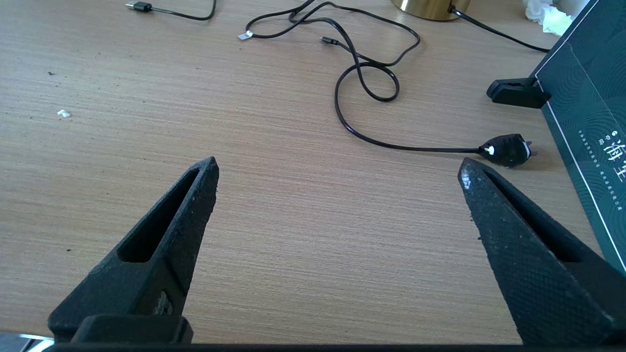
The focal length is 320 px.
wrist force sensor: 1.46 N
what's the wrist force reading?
1.46 N
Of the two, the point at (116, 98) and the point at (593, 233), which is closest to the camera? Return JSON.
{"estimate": "point at (593, 233)"}
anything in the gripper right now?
no, it's empty
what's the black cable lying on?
a light wood-look tabletop
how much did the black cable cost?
can't tell from a photo
